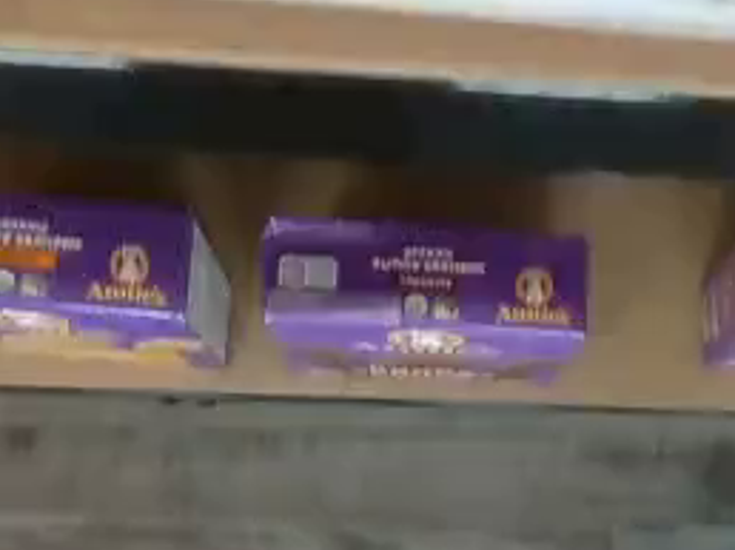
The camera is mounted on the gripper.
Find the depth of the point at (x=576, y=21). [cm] 27.8 centimeters from the camera.
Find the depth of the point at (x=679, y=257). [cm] 94.3 centimeters from the camera.
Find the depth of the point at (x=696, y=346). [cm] 93.4 centimeters from the camera.
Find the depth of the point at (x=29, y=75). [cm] 30.8 centimeters from the camera.
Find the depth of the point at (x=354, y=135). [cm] 32.9 centimeters from the camera.
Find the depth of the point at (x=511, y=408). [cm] 99.6 centimeters from the camera.
